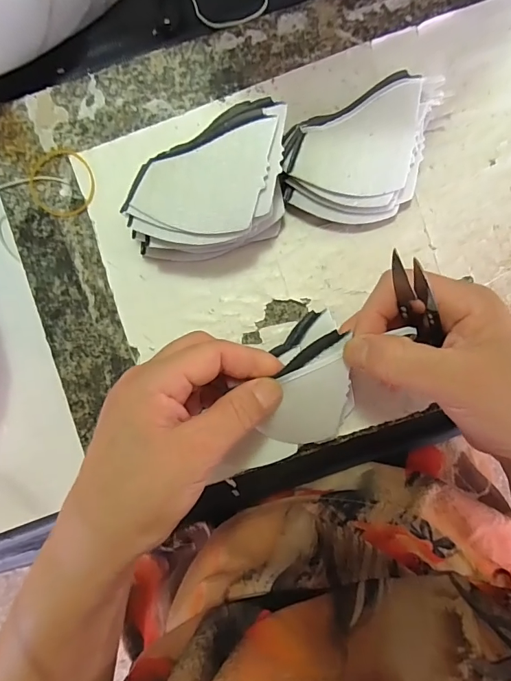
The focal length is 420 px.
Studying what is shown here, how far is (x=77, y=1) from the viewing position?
0.294 meters

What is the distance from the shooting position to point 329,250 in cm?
29.3

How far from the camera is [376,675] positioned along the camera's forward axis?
0.736 ft

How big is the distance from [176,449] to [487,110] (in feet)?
0.994

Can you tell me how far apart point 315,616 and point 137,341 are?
207 mm

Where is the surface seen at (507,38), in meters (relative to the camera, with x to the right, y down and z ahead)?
(0.173, -0.208, 0.290)

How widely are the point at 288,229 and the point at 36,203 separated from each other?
17.8 centimetres

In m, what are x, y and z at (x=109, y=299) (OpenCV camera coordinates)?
(-0.102, -0.029, 0.295)

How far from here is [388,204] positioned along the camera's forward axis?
0.904 feet

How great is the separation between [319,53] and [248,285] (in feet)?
0.551

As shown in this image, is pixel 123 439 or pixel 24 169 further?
pixel 24 169

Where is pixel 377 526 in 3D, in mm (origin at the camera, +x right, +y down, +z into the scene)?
(97, 148, 337)

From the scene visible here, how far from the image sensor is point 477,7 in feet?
0.949

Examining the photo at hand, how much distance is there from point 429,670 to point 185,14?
0.450 m

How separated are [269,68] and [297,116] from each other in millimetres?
39

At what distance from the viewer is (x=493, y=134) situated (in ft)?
0.955

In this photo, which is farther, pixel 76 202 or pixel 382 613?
pixel 76 202

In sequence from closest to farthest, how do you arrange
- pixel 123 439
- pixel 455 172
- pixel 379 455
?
pixel 123 439, pixel 455 172, pixel 379 455

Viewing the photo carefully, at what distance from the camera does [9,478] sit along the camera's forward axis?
1.063 feet

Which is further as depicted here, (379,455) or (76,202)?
(379,455)

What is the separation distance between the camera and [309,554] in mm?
319

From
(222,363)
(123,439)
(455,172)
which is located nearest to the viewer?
(123,439)

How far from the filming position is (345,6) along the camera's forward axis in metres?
0.292
